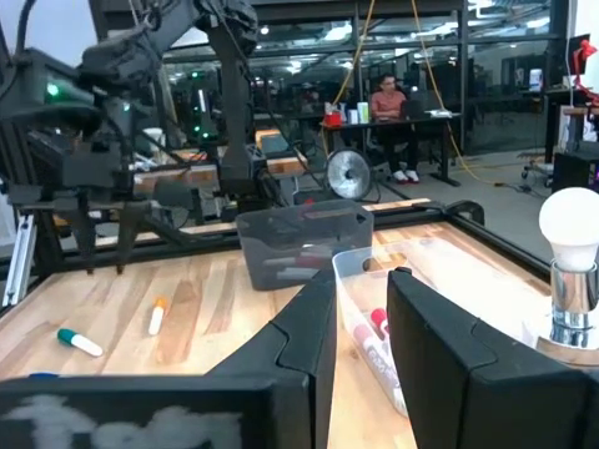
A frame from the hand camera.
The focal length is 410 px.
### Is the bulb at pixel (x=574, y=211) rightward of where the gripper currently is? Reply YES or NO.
YES

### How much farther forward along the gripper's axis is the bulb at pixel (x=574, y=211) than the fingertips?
Roughly 0.243m ahead of the tips.

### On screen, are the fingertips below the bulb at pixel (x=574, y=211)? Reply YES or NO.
YES.

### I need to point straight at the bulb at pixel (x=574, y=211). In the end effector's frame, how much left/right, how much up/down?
Shift 0.206m to the right and 0.062m down.

